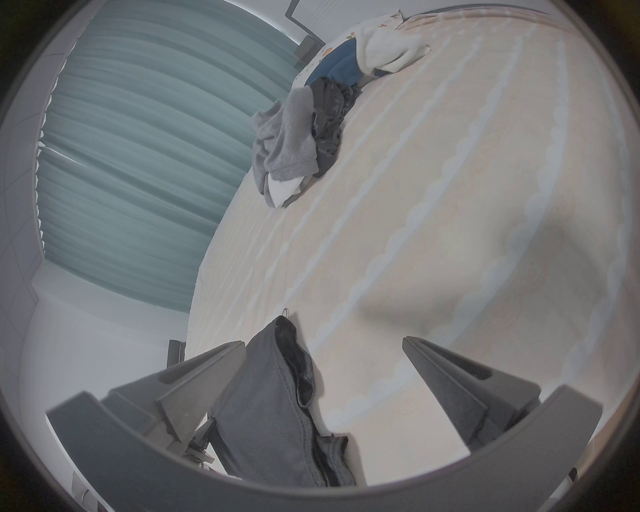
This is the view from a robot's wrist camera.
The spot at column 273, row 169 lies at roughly 25.5 cm from the camera.
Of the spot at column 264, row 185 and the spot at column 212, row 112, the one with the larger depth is the spot at column 212, row 112.
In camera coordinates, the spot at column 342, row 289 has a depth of 16.7 cm.
